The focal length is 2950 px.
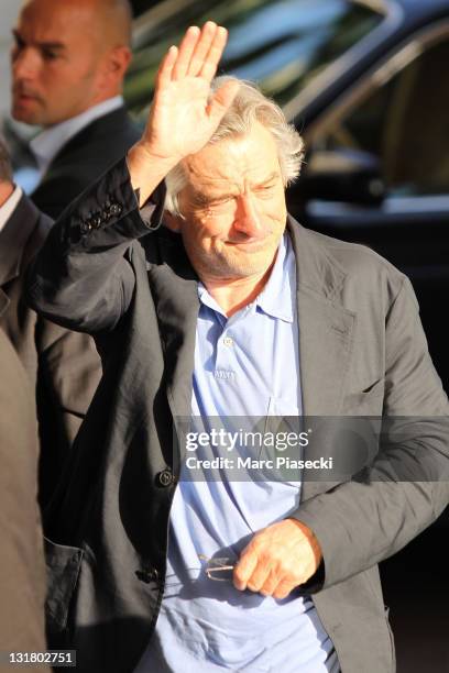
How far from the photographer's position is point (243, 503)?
4793 millimetres

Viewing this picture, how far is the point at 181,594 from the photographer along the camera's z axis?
484 cm

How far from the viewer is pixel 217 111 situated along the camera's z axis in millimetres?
4723

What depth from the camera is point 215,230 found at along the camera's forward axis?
493 cm

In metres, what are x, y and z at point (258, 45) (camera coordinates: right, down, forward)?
(0.11, -0.95, 9.62)

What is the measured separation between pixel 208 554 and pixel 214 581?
0.04 metres

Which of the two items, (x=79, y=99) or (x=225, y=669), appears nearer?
(x=225, y=669)

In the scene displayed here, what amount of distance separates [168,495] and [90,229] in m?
0.46

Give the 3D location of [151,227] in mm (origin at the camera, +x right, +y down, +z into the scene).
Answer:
(-117, -175, 4715)

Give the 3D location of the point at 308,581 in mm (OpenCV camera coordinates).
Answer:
(133, 388, 4672)

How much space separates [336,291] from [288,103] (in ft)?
15.9

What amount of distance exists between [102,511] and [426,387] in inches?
23.8

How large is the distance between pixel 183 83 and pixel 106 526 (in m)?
0.77

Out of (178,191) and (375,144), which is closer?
(178,191)

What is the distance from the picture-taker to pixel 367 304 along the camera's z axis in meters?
5.05

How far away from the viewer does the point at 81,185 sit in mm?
7613

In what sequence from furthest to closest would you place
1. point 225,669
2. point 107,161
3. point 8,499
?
point 107,161
point 225,669
point 8,499

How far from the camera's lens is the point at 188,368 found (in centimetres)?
488

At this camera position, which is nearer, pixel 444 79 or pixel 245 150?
pixel 245 150

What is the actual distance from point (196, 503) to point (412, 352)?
51 cm

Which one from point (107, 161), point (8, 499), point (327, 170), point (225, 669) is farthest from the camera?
point (327, 170)

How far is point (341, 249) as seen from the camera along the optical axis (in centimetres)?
525

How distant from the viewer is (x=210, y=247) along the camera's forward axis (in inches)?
196
